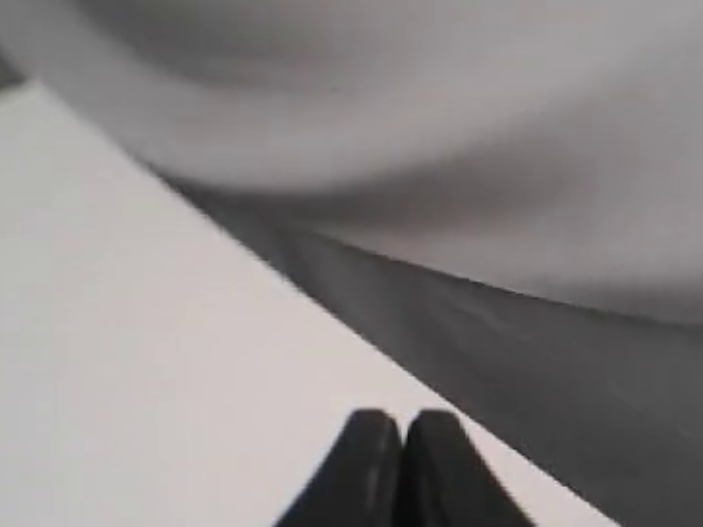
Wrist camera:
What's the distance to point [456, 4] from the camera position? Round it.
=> 70 centimeters
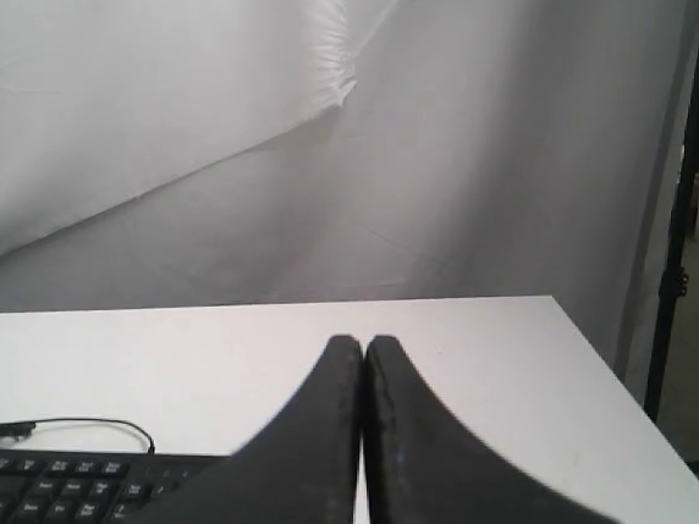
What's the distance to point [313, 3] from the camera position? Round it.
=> 79 centimeters
